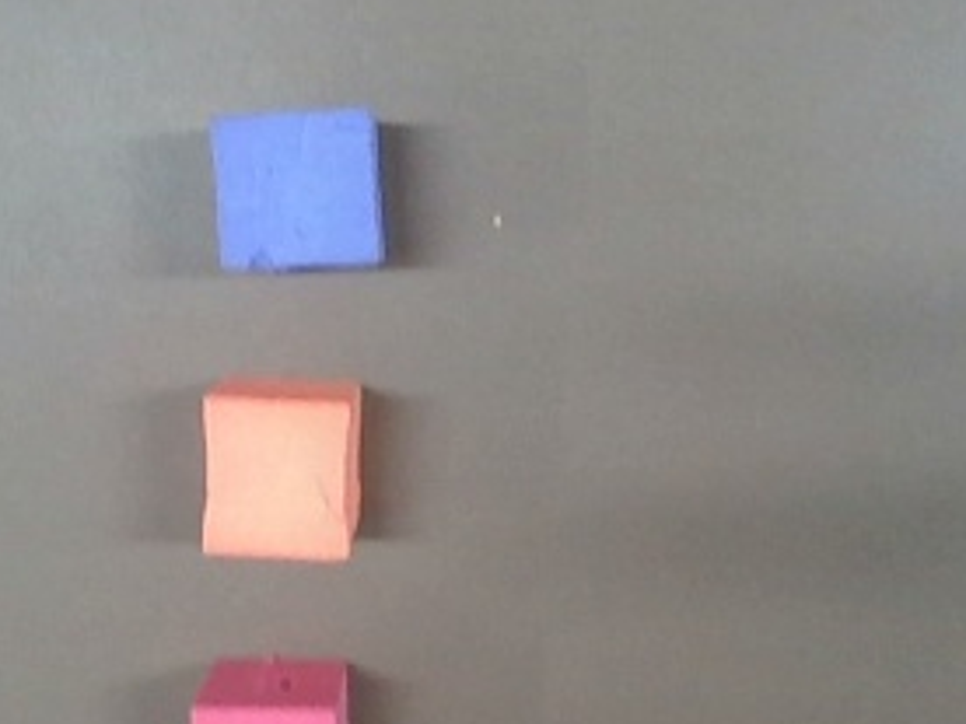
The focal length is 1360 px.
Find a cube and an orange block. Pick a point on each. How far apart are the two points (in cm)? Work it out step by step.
Cube: at (299, 169), depth: about 51.8 cm
Orange block: at (274, 431), depth: about 54.1 cm
Offset in the image plane: about 10.1 cm
Depth offset = 54.1 - 51.8 = 2.3 cm
Distance = sqrt(offset in the image plane^2 + depth offset^2) = sqrt(10.1^2 + 2.3^2) = 10.4 cm
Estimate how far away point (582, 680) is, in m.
0.611
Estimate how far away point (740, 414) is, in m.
0.591
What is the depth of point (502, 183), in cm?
57.7
